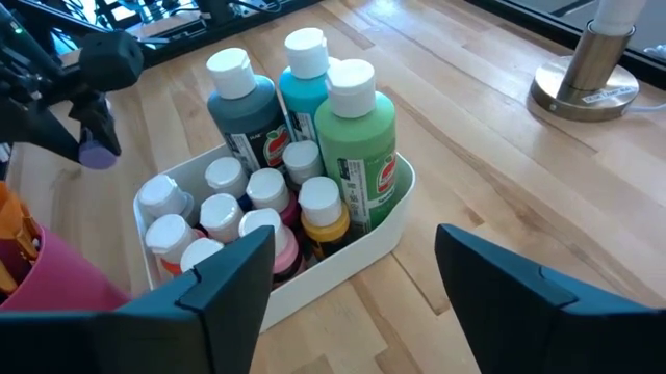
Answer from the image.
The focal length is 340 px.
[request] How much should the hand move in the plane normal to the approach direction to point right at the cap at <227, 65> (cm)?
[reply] Left by 8 cm and up by 5 cm.
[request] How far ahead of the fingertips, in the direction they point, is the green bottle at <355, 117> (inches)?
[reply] 4 in.
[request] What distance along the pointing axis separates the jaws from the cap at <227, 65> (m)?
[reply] 0.13 m.
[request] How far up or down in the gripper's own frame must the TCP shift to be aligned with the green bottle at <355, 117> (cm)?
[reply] Up by 2 cm.
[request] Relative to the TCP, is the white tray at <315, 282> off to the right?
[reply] No.
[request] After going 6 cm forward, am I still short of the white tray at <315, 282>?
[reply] Yes.
